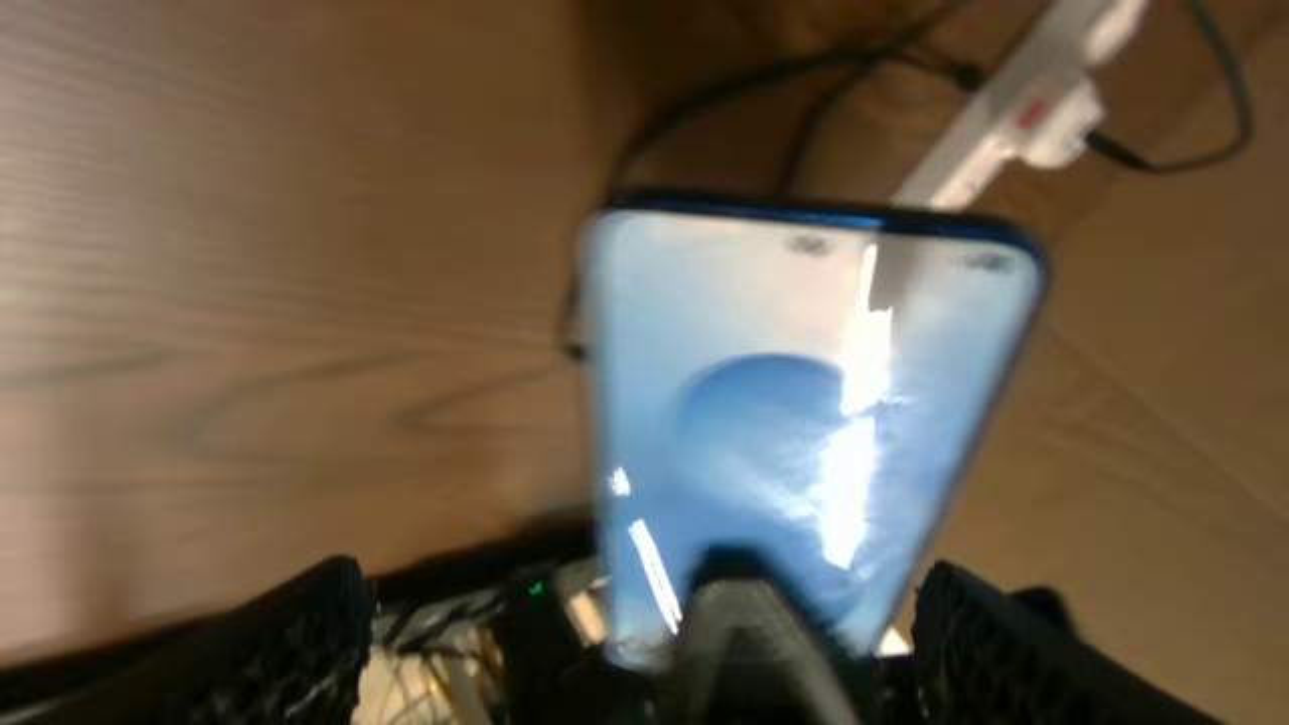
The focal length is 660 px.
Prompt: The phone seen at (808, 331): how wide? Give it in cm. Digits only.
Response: 7.7

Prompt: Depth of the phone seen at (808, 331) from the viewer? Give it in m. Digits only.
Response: 0.114

